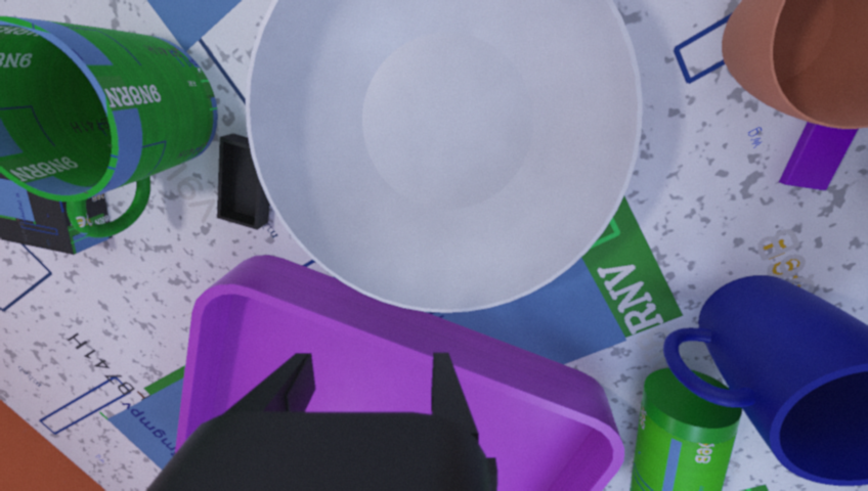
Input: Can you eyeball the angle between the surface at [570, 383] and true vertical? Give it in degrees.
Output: Approx. 0°.
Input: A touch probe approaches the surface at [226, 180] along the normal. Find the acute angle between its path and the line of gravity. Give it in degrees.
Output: Approx. 89°.
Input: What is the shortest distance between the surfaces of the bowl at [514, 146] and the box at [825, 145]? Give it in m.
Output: Approx. 0.133 metres.
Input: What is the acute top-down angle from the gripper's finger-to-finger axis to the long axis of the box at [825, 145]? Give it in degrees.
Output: Approx. 82°.
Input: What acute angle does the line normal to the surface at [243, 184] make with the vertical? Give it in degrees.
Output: Approx. 0°.
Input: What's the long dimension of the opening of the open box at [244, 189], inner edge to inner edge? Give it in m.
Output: Approx. 0.061 metres.
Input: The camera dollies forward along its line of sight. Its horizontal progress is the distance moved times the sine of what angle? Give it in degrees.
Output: Approx. 25°.
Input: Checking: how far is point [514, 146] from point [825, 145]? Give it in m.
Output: Approx. 0.196 metres.
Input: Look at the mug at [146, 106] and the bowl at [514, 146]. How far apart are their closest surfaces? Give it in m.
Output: Approx. 0.064 metres.
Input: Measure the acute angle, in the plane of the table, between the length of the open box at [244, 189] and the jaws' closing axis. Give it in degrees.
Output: Approx. 74°.
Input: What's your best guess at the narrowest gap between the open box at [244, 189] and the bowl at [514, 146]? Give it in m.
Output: Approx. 0.040 metres.
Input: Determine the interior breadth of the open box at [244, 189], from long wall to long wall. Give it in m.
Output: Approx. 0.029 metres.
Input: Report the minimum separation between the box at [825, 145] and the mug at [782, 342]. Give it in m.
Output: Approx. 0.067 metres.
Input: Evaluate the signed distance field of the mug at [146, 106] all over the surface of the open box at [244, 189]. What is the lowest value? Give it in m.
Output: Approx. 0.012 metres.
